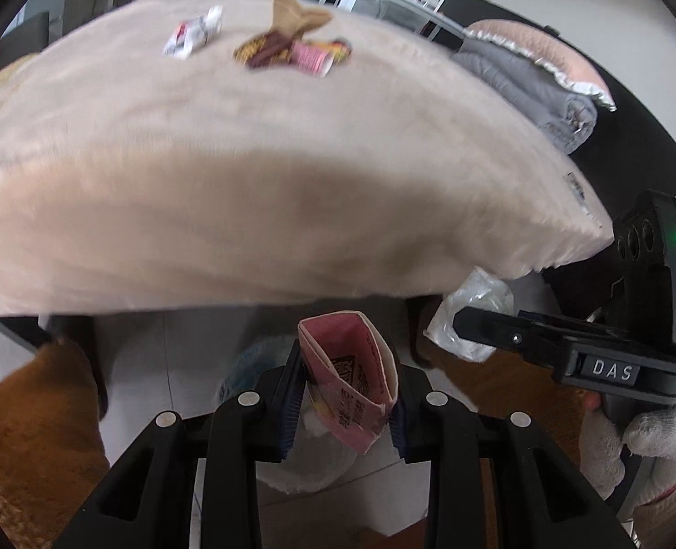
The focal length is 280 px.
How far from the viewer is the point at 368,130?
0.208 meters

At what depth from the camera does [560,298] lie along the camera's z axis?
3.758 feet

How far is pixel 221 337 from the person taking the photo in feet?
1.790

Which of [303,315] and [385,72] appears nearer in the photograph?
[385,72]

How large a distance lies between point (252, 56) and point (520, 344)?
0.320m

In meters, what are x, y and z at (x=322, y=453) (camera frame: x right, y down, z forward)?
(-0.030, 0.328, 0.439)

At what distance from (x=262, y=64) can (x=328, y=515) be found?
73.4cm

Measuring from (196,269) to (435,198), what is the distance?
7.96 inches

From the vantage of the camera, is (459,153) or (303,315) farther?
(303,315)

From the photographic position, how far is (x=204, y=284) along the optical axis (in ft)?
0.745

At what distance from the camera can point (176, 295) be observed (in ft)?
0.759

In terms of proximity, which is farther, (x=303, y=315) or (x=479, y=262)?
(x=303, y=315)

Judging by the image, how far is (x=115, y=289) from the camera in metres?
0.192

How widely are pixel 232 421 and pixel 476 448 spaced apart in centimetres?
6.3

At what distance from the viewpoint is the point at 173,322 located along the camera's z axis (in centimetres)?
51.9

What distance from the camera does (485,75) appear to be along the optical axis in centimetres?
87.6

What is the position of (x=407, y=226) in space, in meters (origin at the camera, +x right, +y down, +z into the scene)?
(0.059, -0.042, 0.234)

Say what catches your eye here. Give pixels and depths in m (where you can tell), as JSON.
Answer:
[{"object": "plastic bag", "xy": [475, 303], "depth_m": 0.149}, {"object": "pink packet", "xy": [313, 57], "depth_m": 0.234}, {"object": "white wrapper", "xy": [192, 33]}, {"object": "pink pillow", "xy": [543, 42]}, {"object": "folded pink carton", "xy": [349, 370], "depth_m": 0.099}, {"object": "folded grey blanket", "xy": [534, 87], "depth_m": 0.709}]
